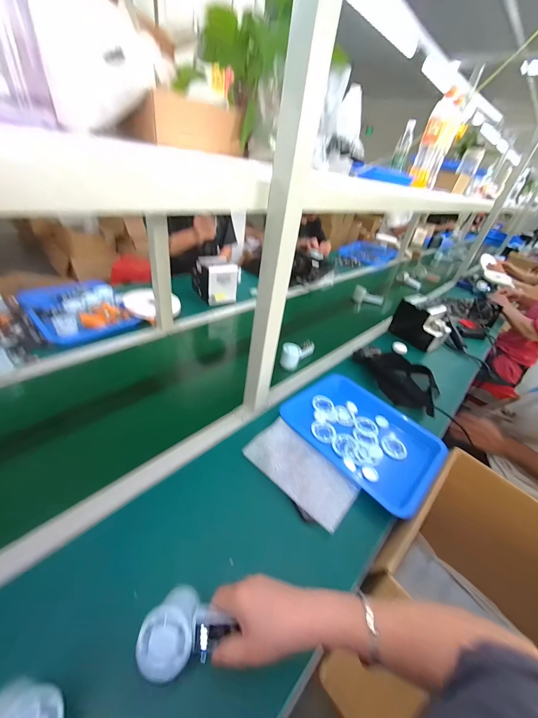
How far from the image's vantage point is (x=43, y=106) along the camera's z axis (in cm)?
27.3

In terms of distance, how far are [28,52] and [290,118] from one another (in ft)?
0.896

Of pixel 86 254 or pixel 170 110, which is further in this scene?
pixel 86 254

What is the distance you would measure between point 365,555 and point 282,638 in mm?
217

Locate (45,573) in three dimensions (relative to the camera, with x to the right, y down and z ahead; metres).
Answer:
(-0.336, 0.323, 0.417)

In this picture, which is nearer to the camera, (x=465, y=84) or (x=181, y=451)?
(x=181, y=451)

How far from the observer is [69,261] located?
2326 millimetres

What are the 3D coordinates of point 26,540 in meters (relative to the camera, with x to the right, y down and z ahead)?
(-0.358, 0.269, 0.410)

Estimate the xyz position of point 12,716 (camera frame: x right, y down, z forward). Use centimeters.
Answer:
(-23.4, 32.4, 25.2)

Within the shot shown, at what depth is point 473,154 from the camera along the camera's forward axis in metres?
1.108

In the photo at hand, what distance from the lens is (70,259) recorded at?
2.319 metres

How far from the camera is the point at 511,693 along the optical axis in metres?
0.234

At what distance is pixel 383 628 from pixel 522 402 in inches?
30.79

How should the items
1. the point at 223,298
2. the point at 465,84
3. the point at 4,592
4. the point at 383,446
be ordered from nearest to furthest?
the point at 4,592
the point at 383,446
the point at 223,298
the point at 465,84

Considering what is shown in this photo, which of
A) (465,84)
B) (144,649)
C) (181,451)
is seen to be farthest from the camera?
(465,84)

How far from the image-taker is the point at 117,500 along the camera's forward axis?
49.1 centimetres

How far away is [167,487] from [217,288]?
76.1cm

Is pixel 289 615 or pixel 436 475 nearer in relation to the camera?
pixel 289 615

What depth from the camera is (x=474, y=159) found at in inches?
43.86

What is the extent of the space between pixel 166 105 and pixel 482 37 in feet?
8.129

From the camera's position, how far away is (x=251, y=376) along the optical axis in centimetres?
62.1

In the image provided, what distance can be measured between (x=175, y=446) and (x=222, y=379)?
2.104 ft

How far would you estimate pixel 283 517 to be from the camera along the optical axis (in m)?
0.522
